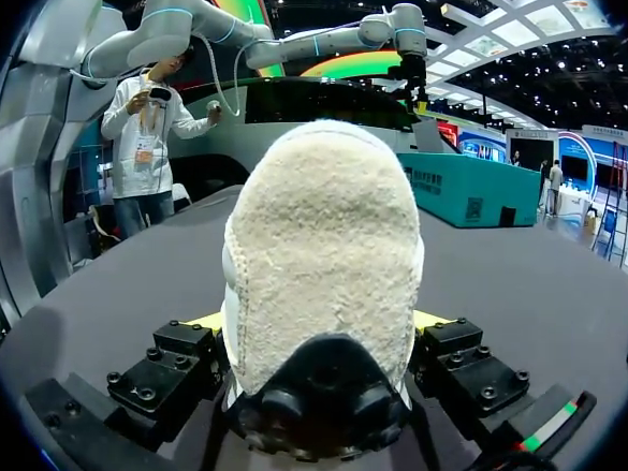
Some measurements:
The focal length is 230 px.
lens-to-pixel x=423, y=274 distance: 22.5 cm.
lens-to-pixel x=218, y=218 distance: 43.9 cm.
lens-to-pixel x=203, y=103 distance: 224.0 cm.
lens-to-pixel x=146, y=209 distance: 94.8 cm.
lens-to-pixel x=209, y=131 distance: 231.4 cm.
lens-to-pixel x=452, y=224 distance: 39.6 cm.
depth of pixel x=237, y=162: 243.2 cm.
